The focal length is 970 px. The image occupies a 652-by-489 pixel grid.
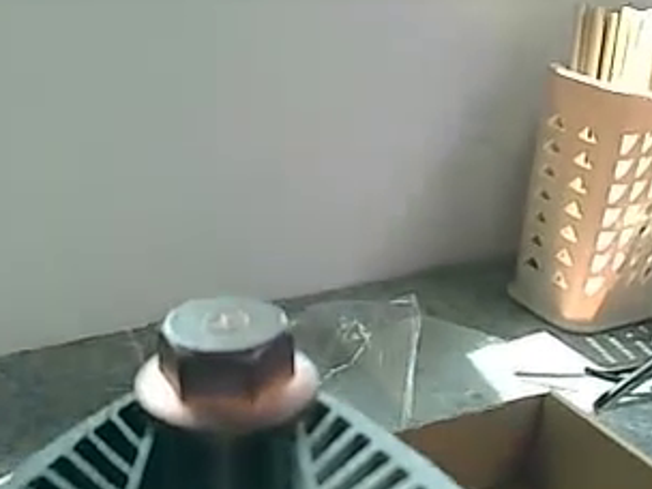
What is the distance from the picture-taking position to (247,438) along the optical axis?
0.366ft

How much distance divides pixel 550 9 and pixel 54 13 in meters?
0.36

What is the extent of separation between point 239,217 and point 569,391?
21.8 cm

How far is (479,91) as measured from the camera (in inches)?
26.44

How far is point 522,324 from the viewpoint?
2.102ft

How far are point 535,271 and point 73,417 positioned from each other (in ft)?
1.10

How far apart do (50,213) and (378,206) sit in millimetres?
232

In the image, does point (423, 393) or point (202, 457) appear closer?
point (202, 457)

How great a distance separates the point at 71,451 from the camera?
0.11 m

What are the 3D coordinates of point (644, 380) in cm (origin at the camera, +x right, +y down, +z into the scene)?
(18.7, 8.0, 58.7)

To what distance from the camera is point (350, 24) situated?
0.59 m

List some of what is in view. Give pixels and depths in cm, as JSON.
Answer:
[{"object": "perforated basket", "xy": [638, 191], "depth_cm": 63.5}]

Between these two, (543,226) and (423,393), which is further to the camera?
(543,226)

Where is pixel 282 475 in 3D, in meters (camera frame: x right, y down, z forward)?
(-0.005, 0.027, 0.114)

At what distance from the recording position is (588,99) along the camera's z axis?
61.8 cm

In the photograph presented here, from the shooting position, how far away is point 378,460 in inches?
4.29

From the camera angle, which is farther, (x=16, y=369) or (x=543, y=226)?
(x=543, y=226)

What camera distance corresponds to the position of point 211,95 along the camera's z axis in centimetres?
54.8
